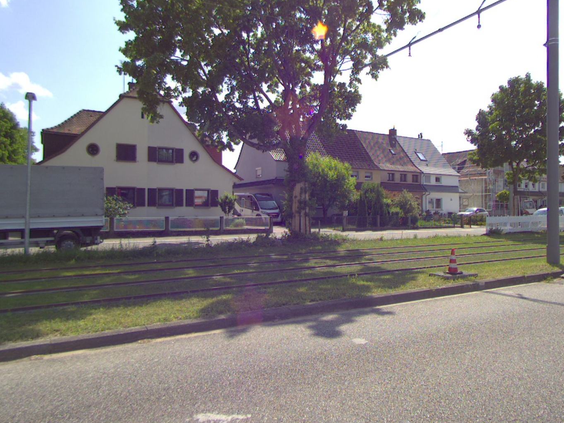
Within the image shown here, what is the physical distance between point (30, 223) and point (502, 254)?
14861 mm

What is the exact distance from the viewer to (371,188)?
33.9 m

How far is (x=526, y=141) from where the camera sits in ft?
79.5

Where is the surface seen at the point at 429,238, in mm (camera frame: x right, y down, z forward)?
(6880, 1200, 19002)

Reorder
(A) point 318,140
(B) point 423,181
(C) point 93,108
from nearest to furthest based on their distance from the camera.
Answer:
(C) point 93,108, (A) point 318,140, (B) point 423,181

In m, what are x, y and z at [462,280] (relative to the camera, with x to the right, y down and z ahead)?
(3.52, 1.29, 7.94)

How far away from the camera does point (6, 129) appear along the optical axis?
39.1 metres

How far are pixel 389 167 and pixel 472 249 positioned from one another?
31.4m

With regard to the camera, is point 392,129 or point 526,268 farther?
point 392,129

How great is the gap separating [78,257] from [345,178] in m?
26.5

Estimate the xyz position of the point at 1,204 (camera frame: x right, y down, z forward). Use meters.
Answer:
(-8.36, -0.20, 12.31)

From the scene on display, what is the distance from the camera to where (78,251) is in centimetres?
1174

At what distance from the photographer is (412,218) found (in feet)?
107

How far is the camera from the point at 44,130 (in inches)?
1030

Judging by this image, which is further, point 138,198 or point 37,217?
point 138,198

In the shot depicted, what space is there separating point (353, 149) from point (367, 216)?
1225 centimetres

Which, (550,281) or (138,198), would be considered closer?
(550,281)

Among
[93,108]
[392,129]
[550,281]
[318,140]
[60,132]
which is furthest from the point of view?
[392,129]

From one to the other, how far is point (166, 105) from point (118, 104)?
3129 millimetres

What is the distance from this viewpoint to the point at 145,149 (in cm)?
2776

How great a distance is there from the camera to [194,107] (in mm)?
17298

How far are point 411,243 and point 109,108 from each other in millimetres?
20725

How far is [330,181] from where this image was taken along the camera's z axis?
35.1 metres
